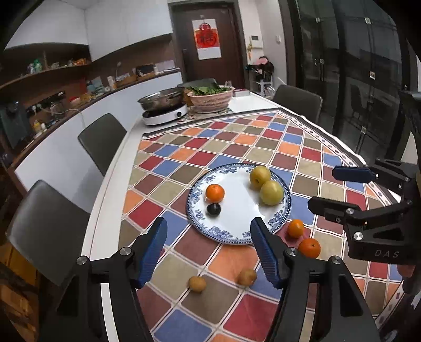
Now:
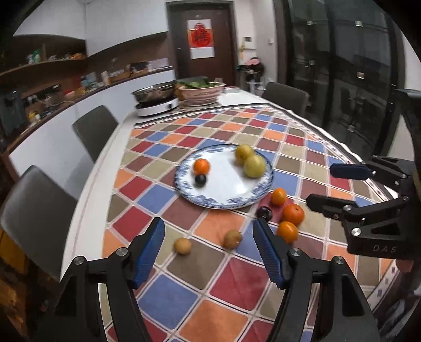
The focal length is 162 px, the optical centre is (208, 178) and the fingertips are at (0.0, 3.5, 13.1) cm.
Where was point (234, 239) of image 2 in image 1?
[249, 278]
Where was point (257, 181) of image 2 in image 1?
[274, 210]
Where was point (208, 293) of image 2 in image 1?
[221, 327]
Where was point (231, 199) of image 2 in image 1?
[246, 232]
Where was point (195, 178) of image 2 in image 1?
[208, 207]
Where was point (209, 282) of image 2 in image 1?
[223, 317]
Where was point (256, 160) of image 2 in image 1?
[273, 186]
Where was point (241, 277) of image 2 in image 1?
[255, 313]
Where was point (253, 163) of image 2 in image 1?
[270, 190]
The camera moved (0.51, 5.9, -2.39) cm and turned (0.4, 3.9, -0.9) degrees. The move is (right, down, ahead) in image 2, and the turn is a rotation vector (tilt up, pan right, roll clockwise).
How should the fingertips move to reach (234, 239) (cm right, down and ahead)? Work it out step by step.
Same point in image 1: (249, 278)
Lens distortion: too large to triangulate
Depth ≈ 22.1 cm
Right of the camera ≈ 3.7 cm
Down from the camera ≈ 8.8 cm
From the fingertips = (right, down, depth) - fingertips = (3.7, 8.8, 22.1) - (0.0, 3.5, 13.1) = (3.7, 5.3, 9.0) cm
Is that point where the fingertips would close? no
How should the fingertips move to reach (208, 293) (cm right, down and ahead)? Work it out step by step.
Same point in image 1: (221, 327)
Lens distortion: too large to triangulate
Depth ≈ 18.1 cm
Right of the camera ≈ -0.1 cm
Down from the camera ≈ 15.6 cm
From the fingertips = (right, down, depth) - fingertips = (-0.1, 15.6, 18.1) - (0.0, 3.5, 13.1) = (-0.1, 12.1, 5.0) cm
Is that point where the fingertips would close? no
